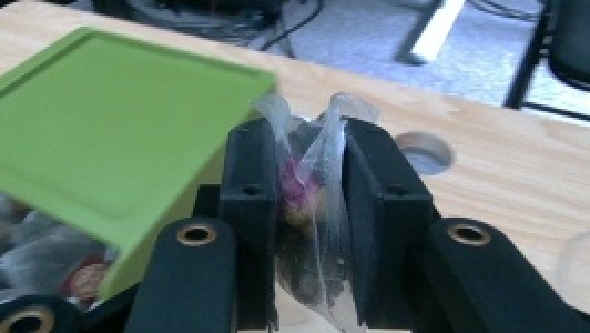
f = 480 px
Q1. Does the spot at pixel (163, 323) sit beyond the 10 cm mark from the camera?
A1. no

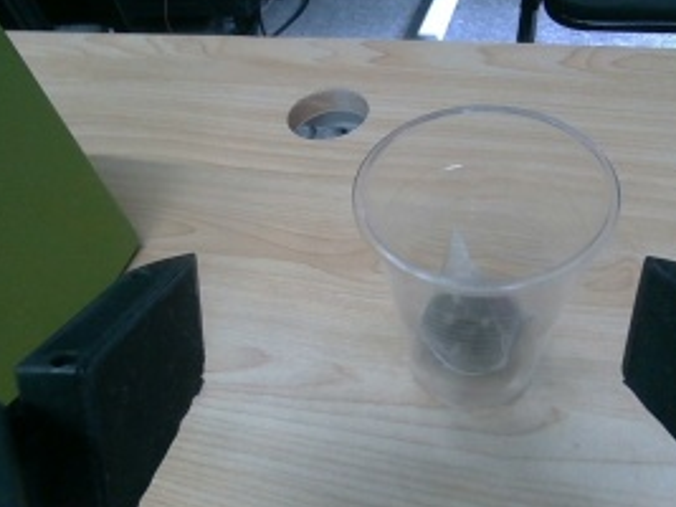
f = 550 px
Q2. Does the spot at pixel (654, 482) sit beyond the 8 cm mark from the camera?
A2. yes

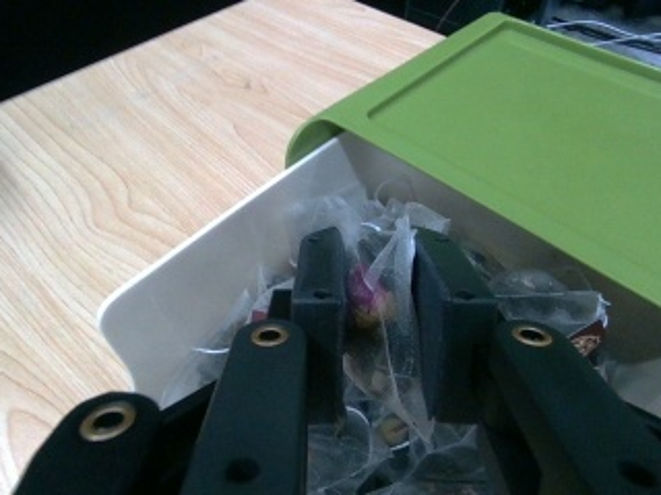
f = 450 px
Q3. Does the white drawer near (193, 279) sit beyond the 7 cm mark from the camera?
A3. yes

